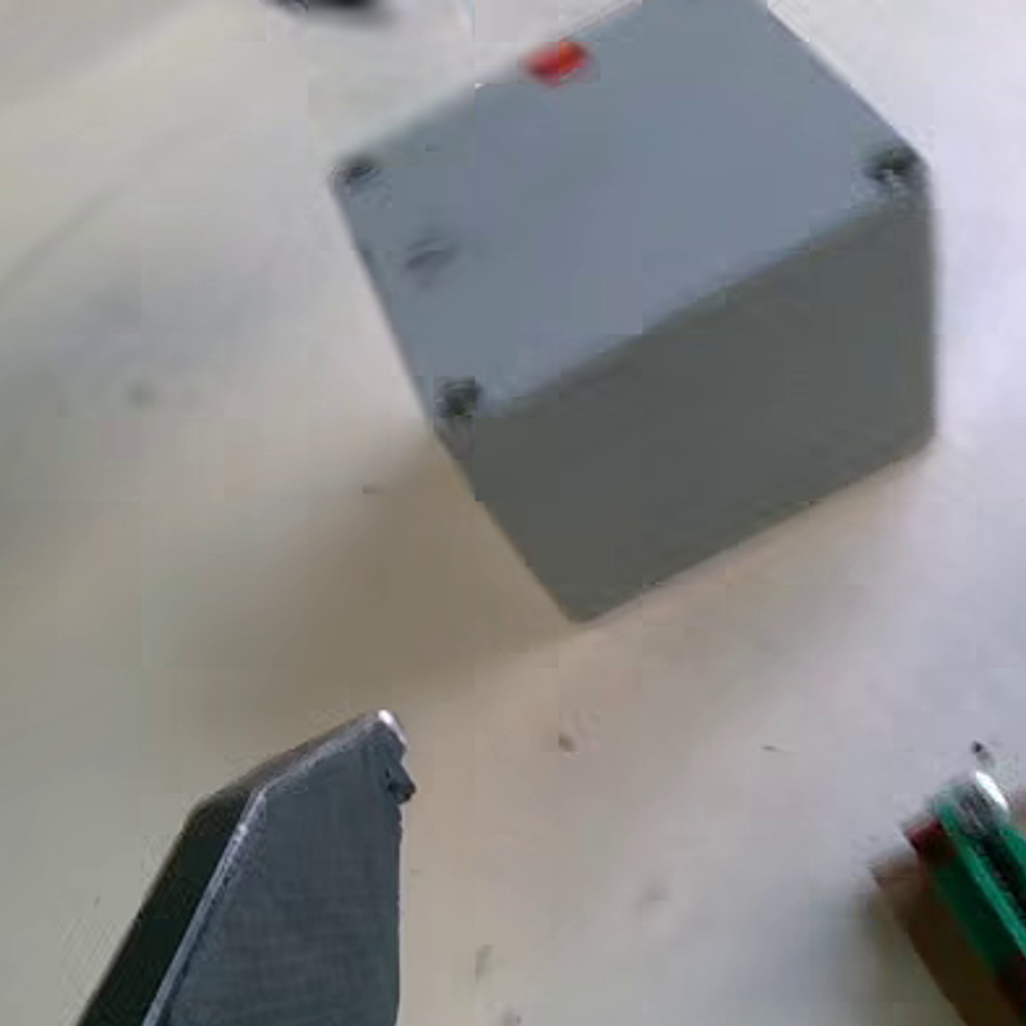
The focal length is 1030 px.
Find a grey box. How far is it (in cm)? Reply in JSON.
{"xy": [651, 254], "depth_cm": 15.0}
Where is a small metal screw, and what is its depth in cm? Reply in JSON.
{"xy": [894, 168], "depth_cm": 14.7}
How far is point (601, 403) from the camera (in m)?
0.150
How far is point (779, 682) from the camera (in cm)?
17.4
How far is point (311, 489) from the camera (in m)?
0.234
